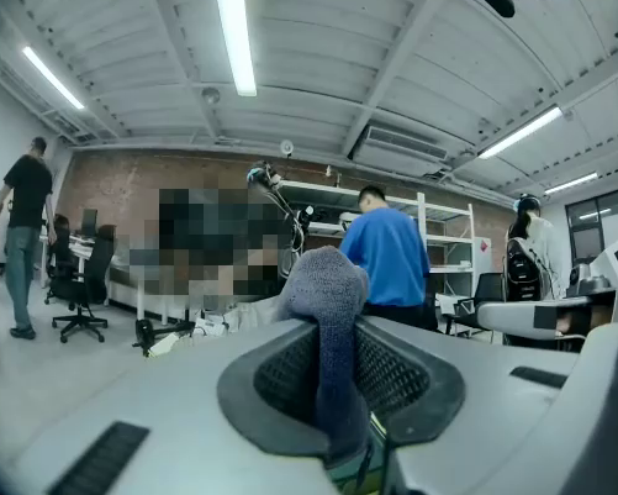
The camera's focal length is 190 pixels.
(1) What depth would a depth sensor at the camera report for point x=227, y=142 in metres? Round it. Number only.
Solution: 2.6
(2) In this picture, how far from the camera is point x=321, y=62 in metres? Round it. Number only.
Solution: 1.4
(3) how much deeper in the frame is point x=255, y=120 than point x=397, y=233
Answer in metres. Round it. Number only.
Solution: 1.5
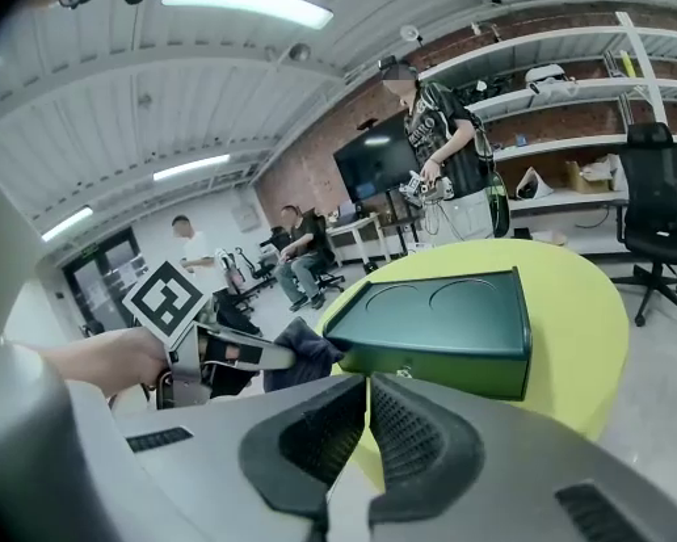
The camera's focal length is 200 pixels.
(4) What depth would a depth sensor at the camera report for the box @ x=448, y=311 in metres? Round it. Number only.
Solution: 0.2
(5) In this picture, how far from the camera is point x=302, y=100 in metres? Round it. Number only.
Solution: 2.8
(6) how much deeper in the frame is point x=256, y=188 than point x=356, y=145
Answer in metres. Round it. Number only.
Solution: 3.0
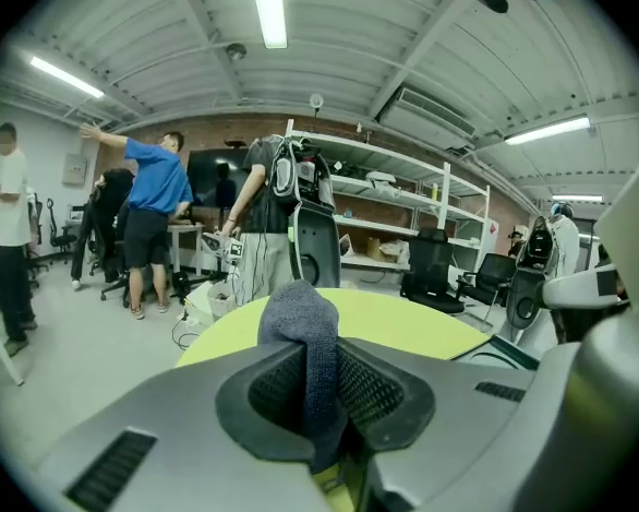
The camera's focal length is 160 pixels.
(7) What depth would a depth sensor at the camera report for point x=204, y=308 in metres? Round it. Number only.
Solution: 1.2
(8) In this picture, how far from the camera is point x=382, y=298 in metres? Round it. Number only.
Solution: 0.5
(9) how much deeper in the frame is point x=253, y=137 than point x=376, y=174
Answer in metres. Round it. Number only.
Solution: 0.3
